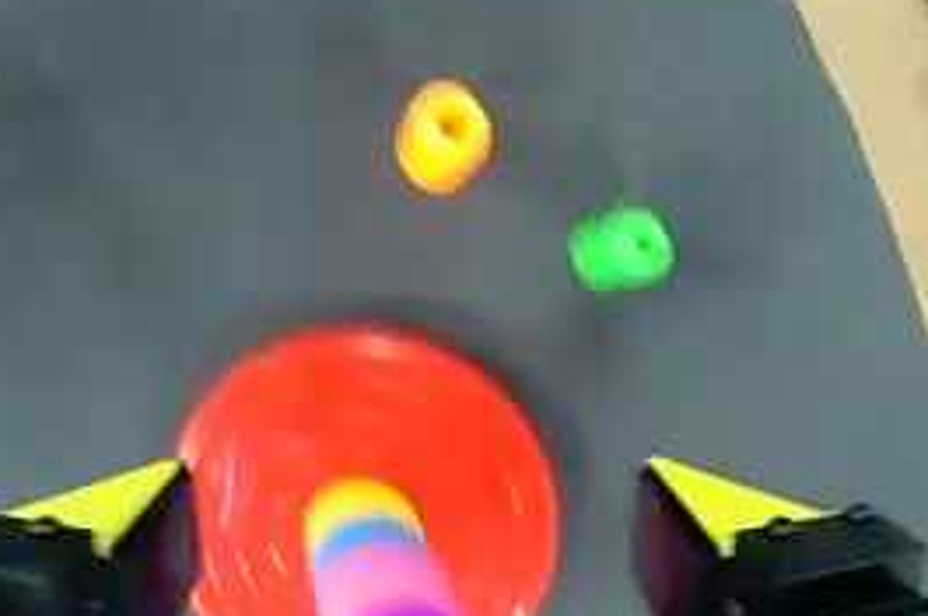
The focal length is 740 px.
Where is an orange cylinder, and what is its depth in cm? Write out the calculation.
Position in the image: (449, 127)
Edge pixels: (410, 105), (474, 170)
Size in pixels = sqrt((474 - 410)**2 + (170 - 105)**2) = 91 px
Actual size ~ 3.7 cm
Distance = focal length * actual size / size in pixels = 740 * 3.7 / 91 = 30.1 cm
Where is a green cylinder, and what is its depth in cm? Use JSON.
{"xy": [618, 250], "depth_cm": 30.5}
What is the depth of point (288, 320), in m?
0.32
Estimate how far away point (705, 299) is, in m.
0.34
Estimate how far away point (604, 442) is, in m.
0.33
